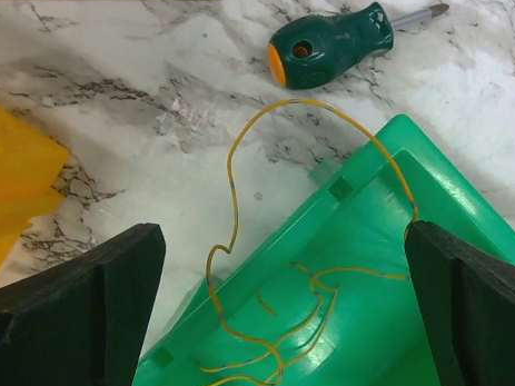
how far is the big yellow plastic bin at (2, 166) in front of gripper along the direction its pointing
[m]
0.029
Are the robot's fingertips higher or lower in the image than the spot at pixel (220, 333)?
Higher.
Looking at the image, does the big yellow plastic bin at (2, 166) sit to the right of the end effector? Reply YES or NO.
NO.
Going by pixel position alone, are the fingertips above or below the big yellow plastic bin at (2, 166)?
Below.
